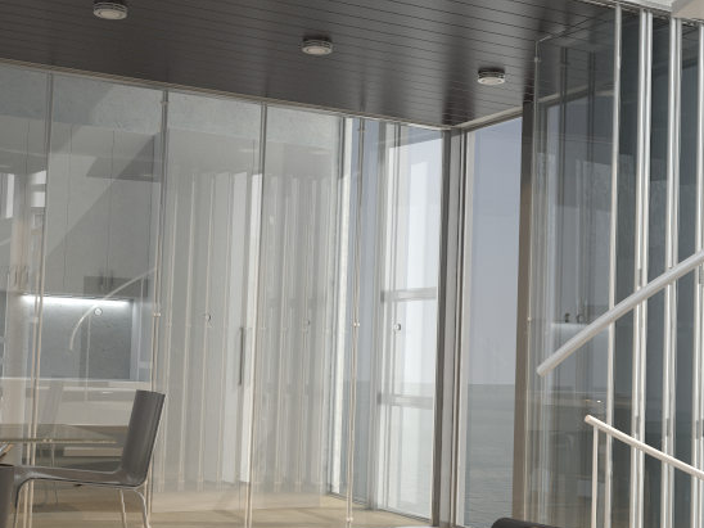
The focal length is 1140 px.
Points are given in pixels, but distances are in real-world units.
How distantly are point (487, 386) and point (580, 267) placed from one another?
2.41 metres

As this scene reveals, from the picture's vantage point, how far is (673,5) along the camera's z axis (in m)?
4.65

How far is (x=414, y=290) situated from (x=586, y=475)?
111 inches

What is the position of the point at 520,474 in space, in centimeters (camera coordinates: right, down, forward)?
(101, 126, 678)

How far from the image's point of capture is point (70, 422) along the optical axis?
21.2 feet

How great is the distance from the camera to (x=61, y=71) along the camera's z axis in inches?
256

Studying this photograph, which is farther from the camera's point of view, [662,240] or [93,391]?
[93,391]

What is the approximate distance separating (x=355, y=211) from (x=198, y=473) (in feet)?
6.34

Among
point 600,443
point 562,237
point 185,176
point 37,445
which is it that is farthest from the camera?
point 185,176

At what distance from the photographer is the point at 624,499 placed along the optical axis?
4877mm

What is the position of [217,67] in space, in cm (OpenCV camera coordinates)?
(-75, -109, 635)

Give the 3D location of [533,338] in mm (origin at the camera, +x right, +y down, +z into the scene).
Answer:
(860, 353, 5389)

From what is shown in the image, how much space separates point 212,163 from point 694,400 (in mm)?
3262

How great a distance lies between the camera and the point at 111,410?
6.54 meters

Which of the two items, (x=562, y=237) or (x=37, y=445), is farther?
(x=37, y=445)

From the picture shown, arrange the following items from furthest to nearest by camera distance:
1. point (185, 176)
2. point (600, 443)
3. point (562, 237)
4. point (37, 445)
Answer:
1. point (185, 176)
2. point (37, 445)
3. point (562, 237)
4. point (600, 443)

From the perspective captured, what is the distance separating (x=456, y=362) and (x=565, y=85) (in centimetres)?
281

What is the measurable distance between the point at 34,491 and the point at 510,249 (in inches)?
127

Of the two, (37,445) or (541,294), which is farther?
(37,445)

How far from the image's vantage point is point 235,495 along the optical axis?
6.90 meters

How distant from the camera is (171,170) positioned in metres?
6.78

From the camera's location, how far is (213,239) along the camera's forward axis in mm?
6913

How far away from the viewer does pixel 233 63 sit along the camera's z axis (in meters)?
6.26
